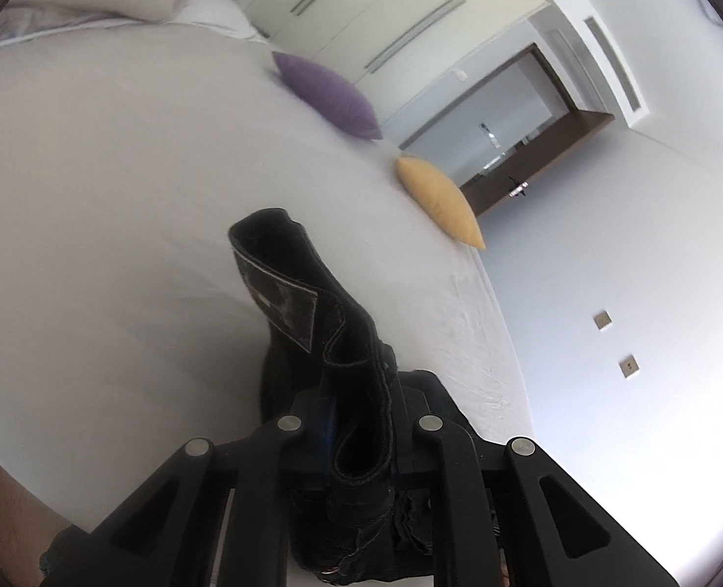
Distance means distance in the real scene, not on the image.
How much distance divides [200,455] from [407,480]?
0.055 meters

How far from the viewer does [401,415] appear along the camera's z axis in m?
0.088

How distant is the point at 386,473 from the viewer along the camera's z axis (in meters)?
0.073

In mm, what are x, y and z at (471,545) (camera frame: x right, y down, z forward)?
(22, 50, 41)

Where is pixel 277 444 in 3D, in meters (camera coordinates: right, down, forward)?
(-0.022, 0.040, 0.070)

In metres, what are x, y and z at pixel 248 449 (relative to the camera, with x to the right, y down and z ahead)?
(-0.030, 0.041, 0.068)

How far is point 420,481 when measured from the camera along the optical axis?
6.8cm

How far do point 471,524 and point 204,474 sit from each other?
0.062 m

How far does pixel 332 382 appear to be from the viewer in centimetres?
10.0

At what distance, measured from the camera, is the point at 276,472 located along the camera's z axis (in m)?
0.061

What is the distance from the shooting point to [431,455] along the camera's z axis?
0.072m

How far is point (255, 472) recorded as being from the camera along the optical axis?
60mm

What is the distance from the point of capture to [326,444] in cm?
7.5

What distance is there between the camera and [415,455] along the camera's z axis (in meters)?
0.073
